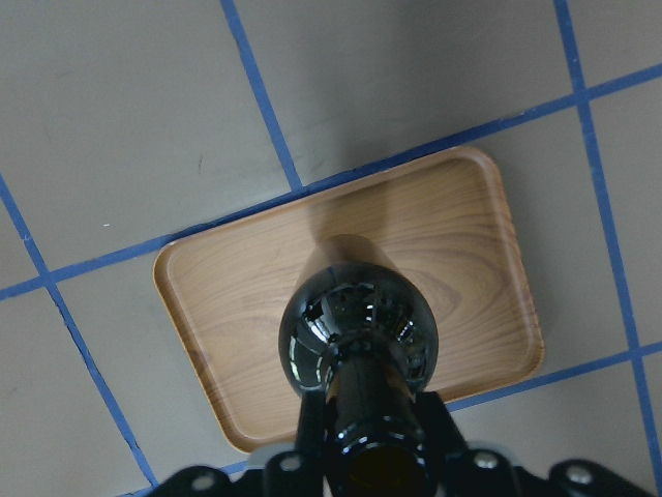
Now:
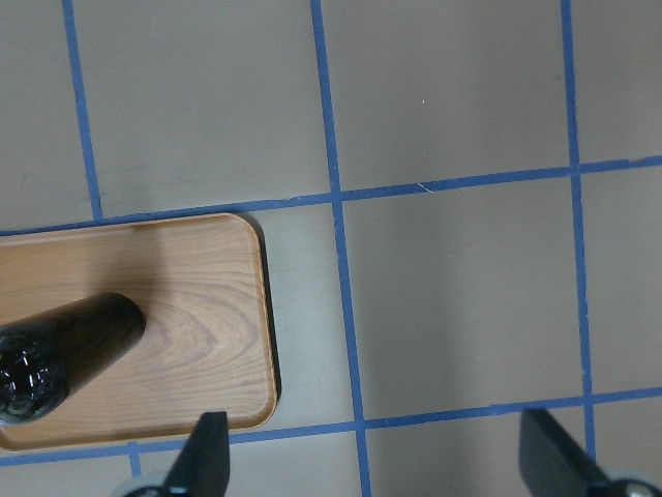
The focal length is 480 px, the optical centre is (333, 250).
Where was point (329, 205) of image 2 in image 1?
[573, 109]
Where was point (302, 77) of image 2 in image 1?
out of view
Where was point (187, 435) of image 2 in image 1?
[449, 402]
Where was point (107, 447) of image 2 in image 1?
hidden
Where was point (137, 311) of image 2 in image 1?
hidden
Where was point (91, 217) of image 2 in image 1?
[288, 189]
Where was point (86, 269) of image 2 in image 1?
[299, 249]
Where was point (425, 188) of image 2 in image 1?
out of view
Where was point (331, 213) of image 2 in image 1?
[577, 119]
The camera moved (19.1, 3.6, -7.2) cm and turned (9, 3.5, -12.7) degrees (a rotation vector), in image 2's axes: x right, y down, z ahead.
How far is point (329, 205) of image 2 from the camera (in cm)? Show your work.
In image 1: (573, 109)
Lens distortion: small
Corrected for the turn = (573, 109) rotated by (-9, -3.5, 12.7) degrees = (548, 240)
Shift in x = 548 - 329 = 219 px
Pixels from centre = 548 - 333 = 215 px
Depth = (focal length * move right - pixels from centre * move ahead) / shift = (480 * 19.1 - 215 * (-7.2)) / 219 = (9168 - (-1548)) / 219 = 10716 / 219 = 48.9 cm
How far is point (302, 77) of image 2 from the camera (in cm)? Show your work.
In image 1: out of view, so can't triangulate
Estimated depth: about 47.6 cm
